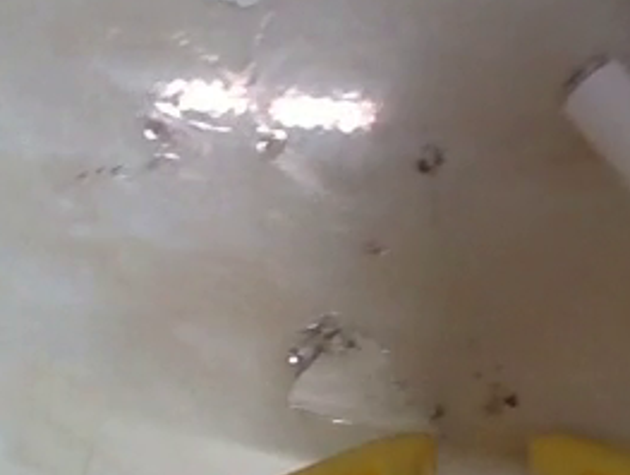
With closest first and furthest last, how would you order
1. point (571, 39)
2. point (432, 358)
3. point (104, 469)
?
1. point (571, 39)
2. point (432, 358)
3. point (104, 469)

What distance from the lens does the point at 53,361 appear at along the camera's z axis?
0.111 metres

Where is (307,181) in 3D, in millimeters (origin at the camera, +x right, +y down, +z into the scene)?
(0, -5, 86)

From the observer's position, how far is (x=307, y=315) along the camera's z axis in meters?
0.094

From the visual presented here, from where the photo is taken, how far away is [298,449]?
104mm

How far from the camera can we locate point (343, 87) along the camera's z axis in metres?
0.080

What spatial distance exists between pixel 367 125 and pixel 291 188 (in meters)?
0.010

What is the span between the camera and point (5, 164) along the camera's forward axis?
9.8cm

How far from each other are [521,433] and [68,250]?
0.049 m

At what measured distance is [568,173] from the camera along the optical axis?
7.6 cm

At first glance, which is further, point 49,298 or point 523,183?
point 49,298

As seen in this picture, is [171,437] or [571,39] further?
[171,437]

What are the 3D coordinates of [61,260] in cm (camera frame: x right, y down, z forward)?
(-2.5, 0.2, 10.2)

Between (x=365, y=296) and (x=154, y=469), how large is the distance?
0.038 metres

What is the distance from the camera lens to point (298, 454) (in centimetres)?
10.5

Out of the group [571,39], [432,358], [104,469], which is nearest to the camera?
[571,39]

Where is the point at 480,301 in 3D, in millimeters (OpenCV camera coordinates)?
(15, 6, 86)

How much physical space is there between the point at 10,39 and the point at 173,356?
36 millimetres

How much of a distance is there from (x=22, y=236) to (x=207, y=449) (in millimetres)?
30

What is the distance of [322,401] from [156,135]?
0.032 meters

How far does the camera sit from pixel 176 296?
0.099 meters

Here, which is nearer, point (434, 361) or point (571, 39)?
point (571, 39)

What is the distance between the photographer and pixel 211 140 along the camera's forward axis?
0.287 feet
